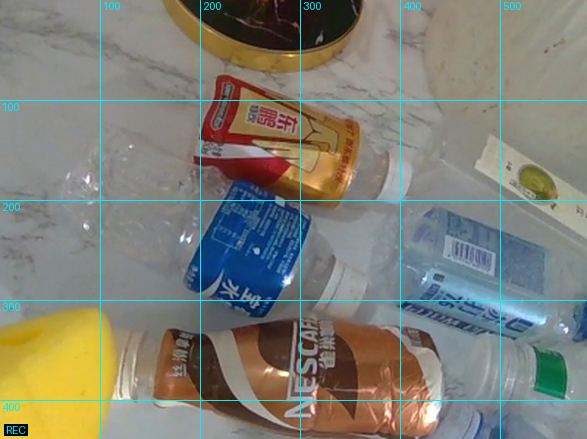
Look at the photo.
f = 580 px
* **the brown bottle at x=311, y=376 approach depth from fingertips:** 4.4 in
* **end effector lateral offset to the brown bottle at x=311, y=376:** 0.8 in to the left
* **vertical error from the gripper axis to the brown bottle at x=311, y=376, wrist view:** 5.6 in down
